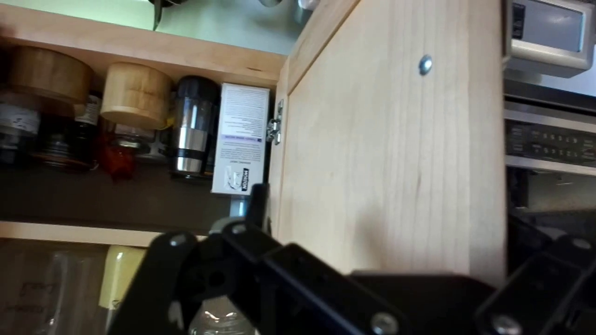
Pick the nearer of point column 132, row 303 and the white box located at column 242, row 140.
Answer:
point column 132, row 303
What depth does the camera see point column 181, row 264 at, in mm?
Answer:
about 96 mm
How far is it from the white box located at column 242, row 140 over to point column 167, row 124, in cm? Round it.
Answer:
about 15 cm
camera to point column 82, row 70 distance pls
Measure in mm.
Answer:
about 474 mm
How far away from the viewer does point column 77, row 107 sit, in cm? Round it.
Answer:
about 49 cm
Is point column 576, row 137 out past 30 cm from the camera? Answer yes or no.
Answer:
yes
